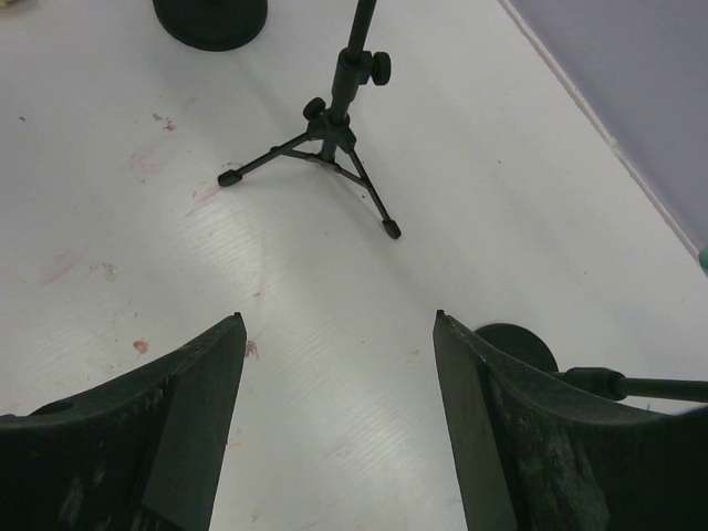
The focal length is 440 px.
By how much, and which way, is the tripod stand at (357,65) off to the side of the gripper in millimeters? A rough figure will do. Right 8 millimetres.
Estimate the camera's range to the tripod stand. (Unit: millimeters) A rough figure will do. ~286 millimetres.
